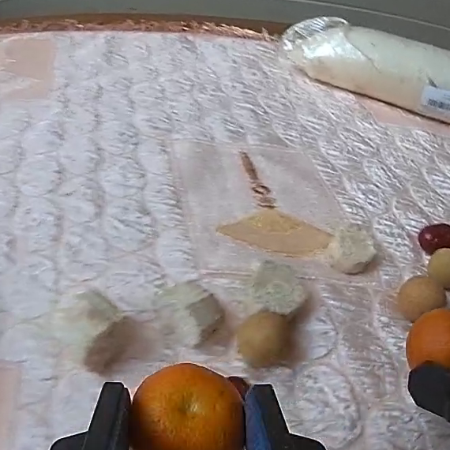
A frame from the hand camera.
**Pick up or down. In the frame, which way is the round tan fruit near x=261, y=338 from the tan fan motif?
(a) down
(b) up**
a

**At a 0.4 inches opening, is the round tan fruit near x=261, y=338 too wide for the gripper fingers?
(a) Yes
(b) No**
a

